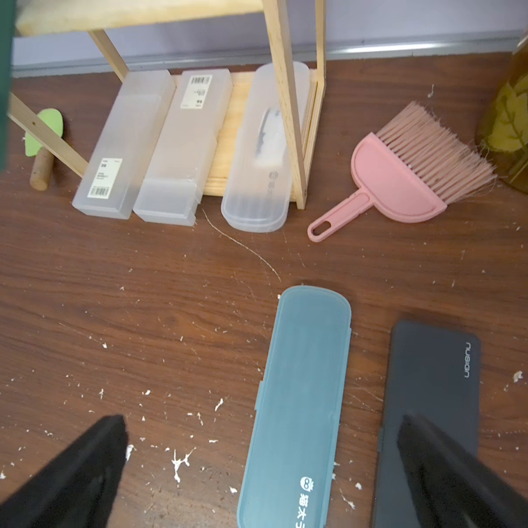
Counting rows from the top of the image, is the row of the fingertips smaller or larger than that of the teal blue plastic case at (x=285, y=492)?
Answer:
smaller
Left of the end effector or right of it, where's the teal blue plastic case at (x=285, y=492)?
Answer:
right
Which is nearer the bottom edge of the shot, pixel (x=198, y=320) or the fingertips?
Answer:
the fingertips
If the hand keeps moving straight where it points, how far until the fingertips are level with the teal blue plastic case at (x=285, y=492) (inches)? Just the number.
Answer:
3.3
